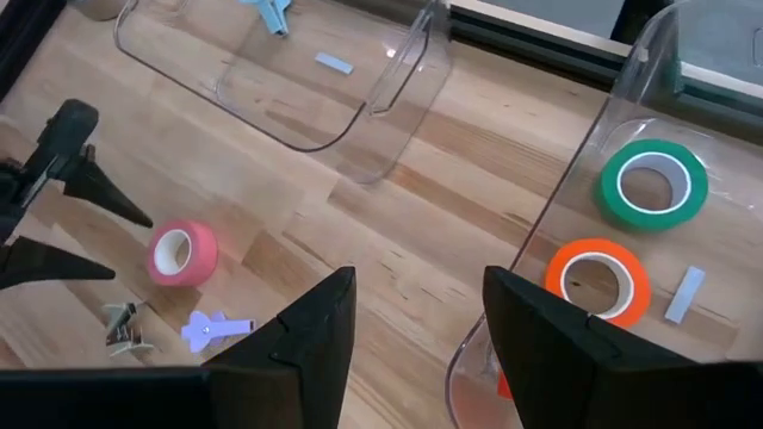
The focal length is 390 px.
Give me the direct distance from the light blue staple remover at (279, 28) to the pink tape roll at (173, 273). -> Approximately 26.0 centimeters
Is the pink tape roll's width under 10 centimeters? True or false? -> True
